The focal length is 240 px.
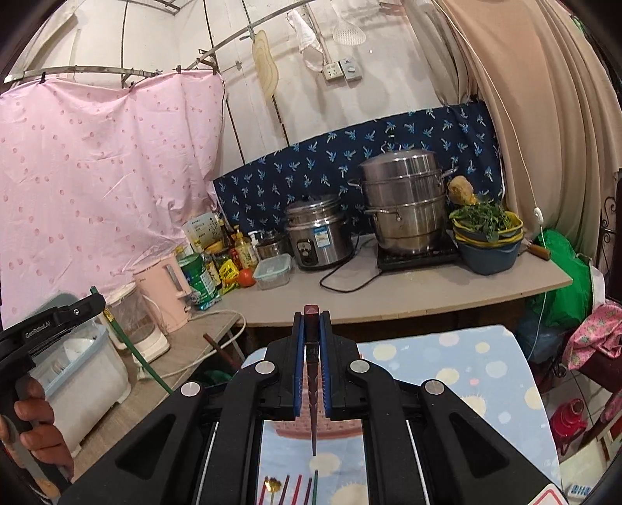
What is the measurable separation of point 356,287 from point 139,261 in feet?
2.763

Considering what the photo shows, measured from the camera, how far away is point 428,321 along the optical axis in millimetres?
629

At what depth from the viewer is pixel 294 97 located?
103.8 centimetres

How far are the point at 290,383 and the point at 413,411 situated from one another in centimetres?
4.1

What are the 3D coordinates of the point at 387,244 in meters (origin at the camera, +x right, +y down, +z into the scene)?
(0.251, -0.054, 0.787)

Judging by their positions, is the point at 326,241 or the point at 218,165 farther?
the point at 218,165

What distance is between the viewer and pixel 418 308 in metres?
0.561

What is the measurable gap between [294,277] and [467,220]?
661mm

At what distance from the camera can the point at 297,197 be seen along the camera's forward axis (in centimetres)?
115.8

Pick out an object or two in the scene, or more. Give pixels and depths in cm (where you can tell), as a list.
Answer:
- dark red chopstick [312,373]
- brown stick [222,352]
- dotted tablecloth [459,373]: 36.9 cm

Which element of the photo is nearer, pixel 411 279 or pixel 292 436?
pixel 292 436

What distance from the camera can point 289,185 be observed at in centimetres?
113.9

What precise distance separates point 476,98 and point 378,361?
1155 millimetres

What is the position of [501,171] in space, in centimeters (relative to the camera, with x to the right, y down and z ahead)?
(78.5, -37.1, 72.0)

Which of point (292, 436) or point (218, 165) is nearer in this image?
point (292, 436)

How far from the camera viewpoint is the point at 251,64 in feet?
3.247

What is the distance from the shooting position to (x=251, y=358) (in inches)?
24.57

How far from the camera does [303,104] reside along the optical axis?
104.8 cm
